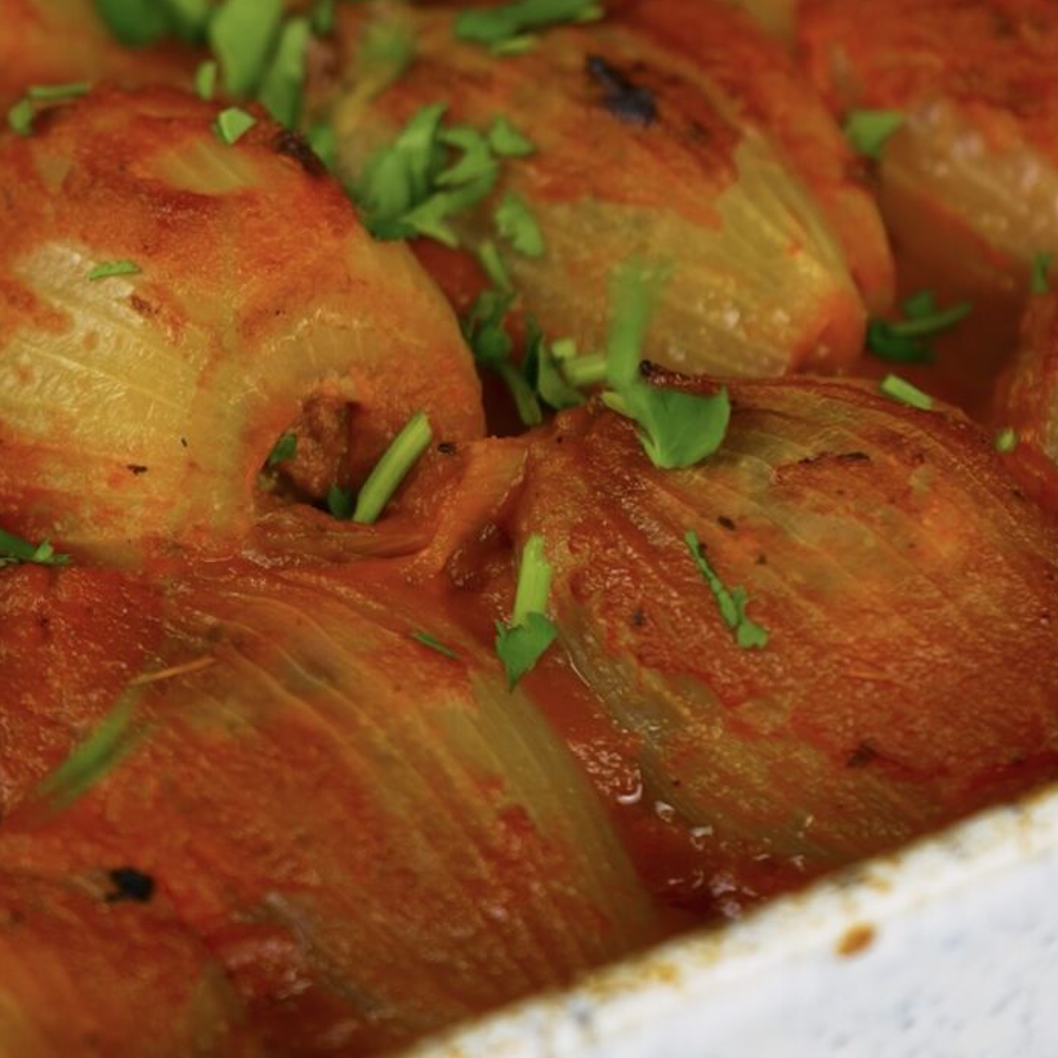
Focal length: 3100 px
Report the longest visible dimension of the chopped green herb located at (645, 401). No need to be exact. 2 centimetres
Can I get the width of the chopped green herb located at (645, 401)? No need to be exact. 1 centimetre
